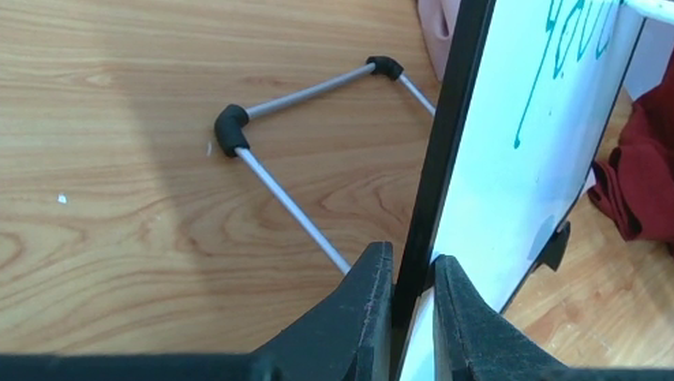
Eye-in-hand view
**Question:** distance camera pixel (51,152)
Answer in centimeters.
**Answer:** It's roughly 20.9 cm from the lens.

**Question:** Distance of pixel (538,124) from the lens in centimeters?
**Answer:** Roughly 17.6 cm from the viewpoint.

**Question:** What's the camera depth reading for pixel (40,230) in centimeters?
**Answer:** About 19.4 cm from the camera.

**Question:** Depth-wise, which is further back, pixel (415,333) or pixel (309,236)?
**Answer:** pixel (309,236)

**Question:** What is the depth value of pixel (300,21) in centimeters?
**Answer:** About 33.8 cm from the camera.

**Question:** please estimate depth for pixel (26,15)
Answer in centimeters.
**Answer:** The depth is 22.8 cm.

